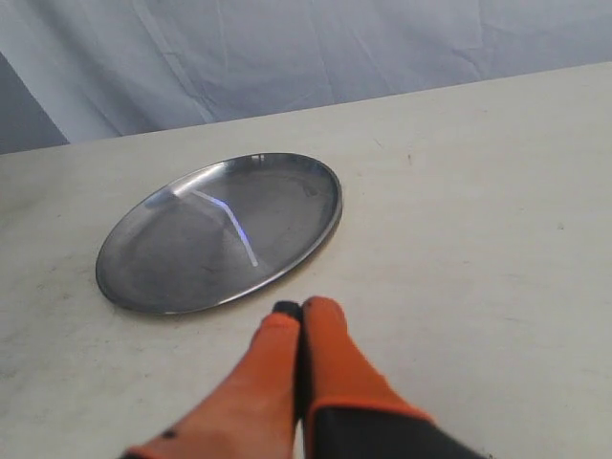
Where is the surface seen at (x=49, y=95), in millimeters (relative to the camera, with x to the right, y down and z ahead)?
(-494, -223, 920)

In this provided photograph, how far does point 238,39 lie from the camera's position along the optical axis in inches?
32.24

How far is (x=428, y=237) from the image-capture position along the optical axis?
398 millimetres

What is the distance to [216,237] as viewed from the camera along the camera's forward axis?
0.48m

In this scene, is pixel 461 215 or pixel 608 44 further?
pixel 608 44

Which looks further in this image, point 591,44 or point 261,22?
point 261,22

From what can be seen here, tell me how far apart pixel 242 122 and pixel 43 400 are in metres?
0.47

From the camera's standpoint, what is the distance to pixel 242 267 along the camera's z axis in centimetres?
43.1

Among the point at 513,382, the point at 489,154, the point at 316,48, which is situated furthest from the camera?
the point at 316,48

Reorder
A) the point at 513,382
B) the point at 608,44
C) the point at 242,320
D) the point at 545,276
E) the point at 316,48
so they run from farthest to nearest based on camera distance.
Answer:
the point at 316,48 > the point at 608,44 > the point at 242,320 > the point at 545,276 > the point at 513,382

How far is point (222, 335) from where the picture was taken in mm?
373

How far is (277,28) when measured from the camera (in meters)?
0.78

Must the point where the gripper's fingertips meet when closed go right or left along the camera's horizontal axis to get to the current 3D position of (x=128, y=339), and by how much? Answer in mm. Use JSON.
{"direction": "left", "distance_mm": 147}

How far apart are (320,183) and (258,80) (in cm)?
42.4

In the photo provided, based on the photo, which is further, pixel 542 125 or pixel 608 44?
pixel 608 44

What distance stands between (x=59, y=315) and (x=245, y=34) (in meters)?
0.55

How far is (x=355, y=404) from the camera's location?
0.236ft

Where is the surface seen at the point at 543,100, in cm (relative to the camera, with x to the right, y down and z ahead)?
(26.6, -12.2, 53.0)

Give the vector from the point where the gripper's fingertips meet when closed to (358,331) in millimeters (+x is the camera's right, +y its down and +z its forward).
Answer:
(39, 55, 219)

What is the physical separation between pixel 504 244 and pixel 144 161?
52.8 cm

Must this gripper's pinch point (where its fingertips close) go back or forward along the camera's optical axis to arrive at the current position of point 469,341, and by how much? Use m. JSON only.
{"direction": "forward", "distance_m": 0.188}

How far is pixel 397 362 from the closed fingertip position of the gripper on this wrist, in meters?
0.21

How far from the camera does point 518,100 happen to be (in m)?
0.55

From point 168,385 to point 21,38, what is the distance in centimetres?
79.8

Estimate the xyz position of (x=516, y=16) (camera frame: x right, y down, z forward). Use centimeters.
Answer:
(29.9, -27.3, 67.1)

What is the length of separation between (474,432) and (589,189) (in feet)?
0.78

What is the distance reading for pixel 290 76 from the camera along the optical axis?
834 mm
